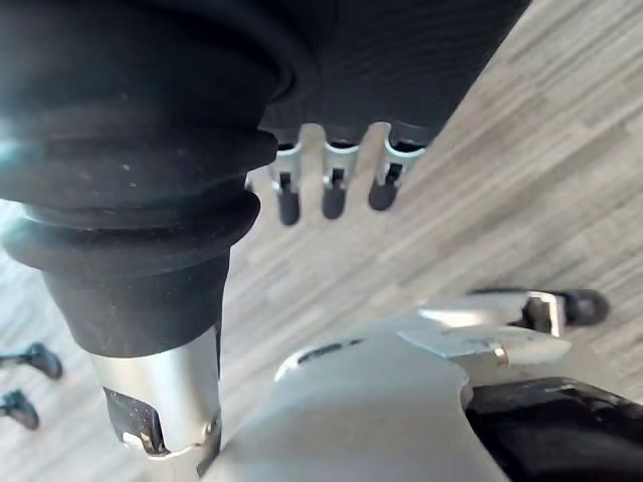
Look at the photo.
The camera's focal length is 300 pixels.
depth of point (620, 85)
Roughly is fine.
Roughly 43 cm.
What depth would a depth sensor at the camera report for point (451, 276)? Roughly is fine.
Roughly 50 cm.
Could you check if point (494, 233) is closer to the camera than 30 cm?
No.
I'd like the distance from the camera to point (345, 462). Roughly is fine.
Roughly 7 cm.
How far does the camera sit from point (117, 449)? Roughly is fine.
Roughly 77 cm.
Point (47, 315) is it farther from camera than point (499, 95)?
Yes.
